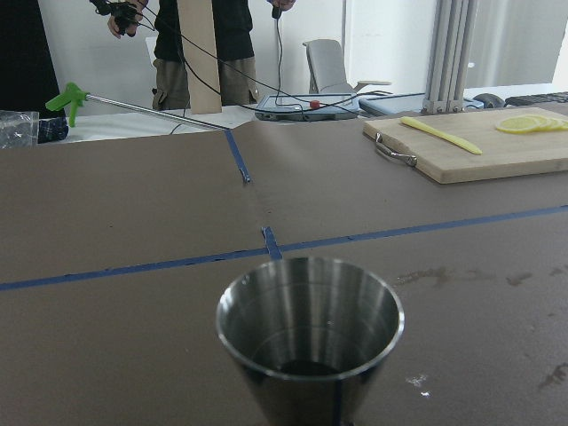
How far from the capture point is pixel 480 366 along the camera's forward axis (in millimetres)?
238

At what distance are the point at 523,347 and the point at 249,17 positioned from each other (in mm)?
1579

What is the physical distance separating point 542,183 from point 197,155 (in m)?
0.437

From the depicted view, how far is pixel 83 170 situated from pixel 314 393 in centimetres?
49.1

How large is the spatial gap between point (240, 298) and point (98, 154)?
1.627ft

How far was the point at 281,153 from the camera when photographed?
58.6 centimetres

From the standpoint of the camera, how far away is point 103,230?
0.398 m

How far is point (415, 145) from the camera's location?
0.550m

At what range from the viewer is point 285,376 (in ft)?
0.508

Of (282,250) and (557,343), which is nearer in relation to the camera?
(557,343)

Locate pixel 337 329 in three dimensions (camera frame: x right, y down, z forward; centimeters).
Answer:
(2.7, 5.7, 20.6)

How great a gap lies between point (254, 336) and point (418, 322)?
127 millimetres

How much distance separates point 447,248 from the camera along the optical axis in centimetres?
35.2

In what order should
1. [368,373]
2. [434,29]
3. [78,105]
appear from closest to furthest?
[368,373] → [434,29] → [78,105]

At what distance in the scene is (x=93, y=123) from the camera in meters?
1.192

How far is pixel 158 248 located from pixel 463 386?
260 mm

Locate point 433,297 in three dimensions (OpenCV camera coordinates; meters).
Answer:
(0.106, 0.059, 0.295)

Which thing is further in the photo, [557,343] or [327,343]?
[557,343]

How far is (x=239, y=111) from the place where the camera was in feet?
4.222

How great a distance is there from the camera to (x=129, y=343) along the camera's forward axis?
0.860 feet

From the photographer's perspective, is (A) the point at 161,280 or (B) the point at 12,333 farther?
(A) the point at 161,280

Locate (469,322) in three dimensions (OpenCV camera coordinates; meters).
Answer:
(0.122, 0.070, 0.271)

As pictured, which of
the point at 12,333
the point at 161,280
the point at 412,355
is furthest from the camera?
the point at 161,280
